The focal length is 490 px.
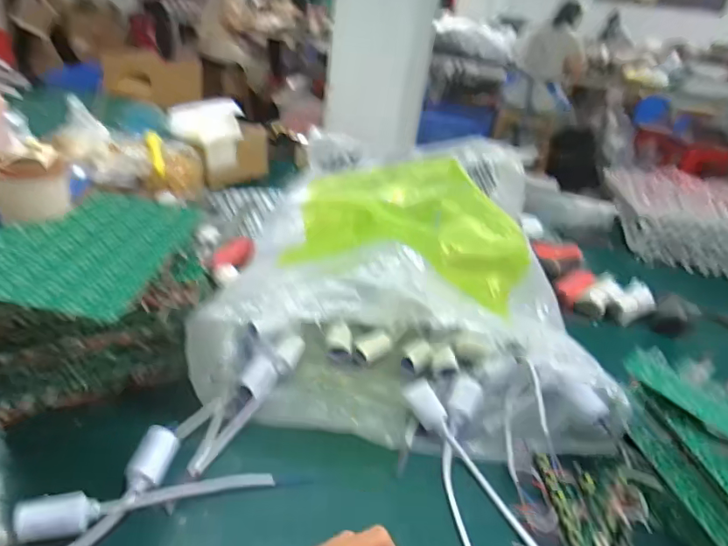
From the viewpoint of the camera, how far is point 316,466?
0.456 m

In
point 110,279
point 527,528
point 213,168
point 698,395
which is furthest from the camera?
point 213,168

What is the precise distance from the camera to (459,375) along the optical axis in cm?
54.4

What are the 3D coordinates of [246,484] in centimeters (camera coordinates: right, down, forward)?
(-10.1, 18.0, 41.6)

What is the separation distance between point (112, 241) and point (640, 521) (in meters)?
0.493

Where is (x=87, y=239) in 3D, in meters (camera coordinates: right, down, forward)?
(-0.238, -0.029, 0.415)

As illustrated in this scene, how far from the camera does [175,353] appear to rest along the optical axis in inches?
18.99

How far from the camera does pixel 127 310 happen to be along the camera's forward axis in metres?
0.356

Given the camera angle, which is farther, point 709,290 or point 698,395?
point 709,290

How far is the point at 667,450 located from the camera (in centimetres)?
45.4

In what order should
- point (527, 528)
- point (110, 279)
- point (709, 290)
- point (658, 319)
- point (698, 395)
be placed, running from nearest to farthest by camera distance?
1. point (110, 279)
2. point (527, 528)
3. point (698, 395)
4. point (658, 319)
5. point (709, 290)

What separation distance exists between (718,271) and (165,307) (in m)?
0.996

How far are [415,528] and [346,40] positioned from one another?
223.4cm

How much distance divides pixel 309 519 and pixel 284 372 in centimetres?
16.0

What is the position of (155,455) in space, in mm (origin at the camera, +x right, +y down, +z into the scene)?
(-177, 155, 411)

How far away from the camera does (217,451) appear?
0.443 meters

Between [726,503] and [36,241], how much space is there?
0.604 metres

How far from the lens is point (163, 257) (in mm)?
421

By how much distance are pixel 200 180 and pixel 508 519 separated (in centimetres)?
72.0

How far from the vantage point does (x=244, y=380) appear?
1.597ft

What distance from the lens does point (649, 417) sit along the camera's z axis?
0.476 metres

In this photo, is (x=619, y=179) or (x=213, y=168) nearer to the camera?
(x=213, y=168)

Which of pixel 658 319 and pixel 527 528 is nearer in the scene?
pixel 527 528
